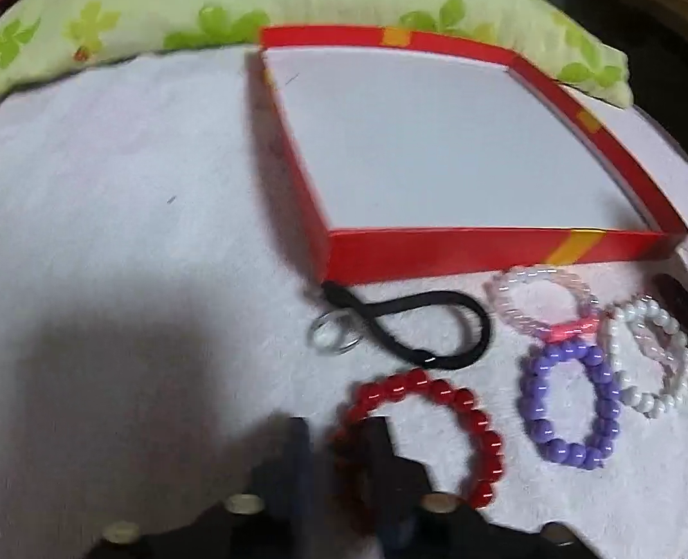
Along the camera's viewing axis, pixel x=251, y=554 is 6.3 centimetres out.
Measured from the camera, the farther of the pale towel at x=78, y=247 and the red box at x=438, y=145 is the red box.
Pixel x=362, y=547 sits 10.4 centimetres from the camera.
Seen from the camera, pixel x=182, y=252 lies at a depth of 16.4 centimetres.
Of pixel x=442, y=504 and pixel x=20, y=347, the lower depth value goes to pixel x=442, y=504.
